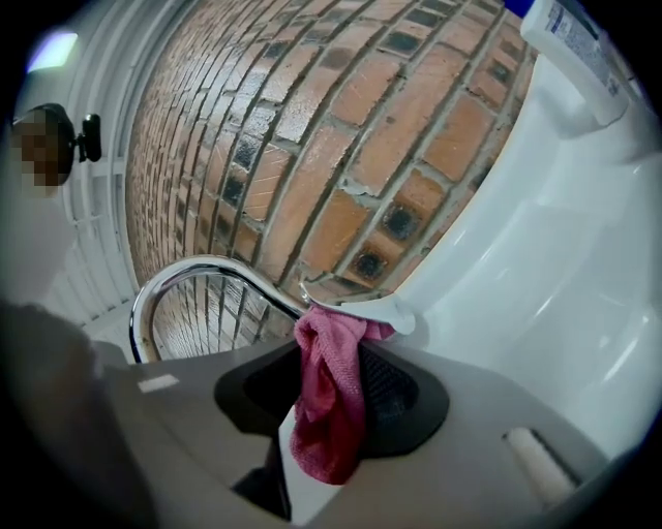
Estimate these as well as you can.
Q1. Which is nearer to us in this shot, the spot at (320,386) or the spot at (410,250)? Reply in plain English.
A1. The spot at (320,386) is closer to the camera.

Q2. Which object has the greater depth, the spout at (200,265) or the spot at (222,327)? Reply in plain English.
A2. Probably the spot at (222,327).

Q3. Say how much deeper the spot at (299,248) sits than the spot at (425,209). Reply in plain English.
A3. Just about 64 millimetres.

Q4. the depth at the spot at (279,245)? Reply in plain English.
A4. Around 225 millimetres.

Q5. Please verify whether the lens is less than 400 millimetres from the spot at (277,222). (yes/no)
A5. yes

